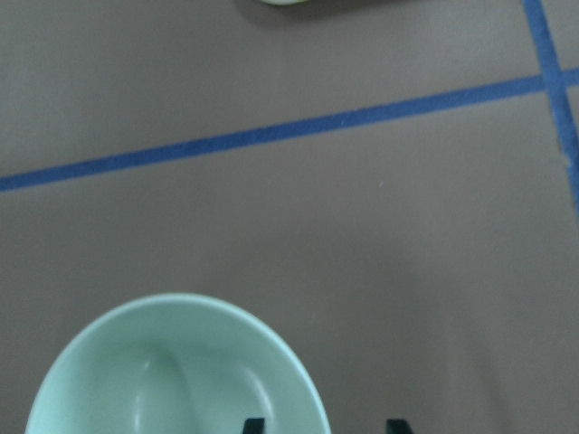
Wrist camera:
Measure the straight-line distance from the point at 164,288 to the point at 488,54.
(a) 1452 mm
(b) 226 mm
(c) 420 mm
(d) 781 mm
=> b
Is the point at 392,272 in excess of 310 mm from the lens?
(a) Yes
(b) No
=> b
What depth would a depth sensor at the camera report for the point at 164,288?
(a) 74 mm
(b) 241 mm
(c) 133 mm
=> b
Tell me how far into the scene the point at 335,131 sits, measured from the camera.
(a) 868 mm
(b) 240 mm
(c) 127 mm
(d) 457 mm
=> b
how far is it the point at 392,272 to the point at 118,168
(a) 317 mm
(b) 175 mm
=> b
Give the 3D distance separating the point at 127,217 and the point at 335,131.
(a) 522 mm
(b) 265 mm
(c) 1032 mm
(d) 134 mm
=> d
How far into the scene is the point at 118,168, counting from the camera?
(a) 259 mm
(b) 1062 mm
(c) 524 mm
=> a
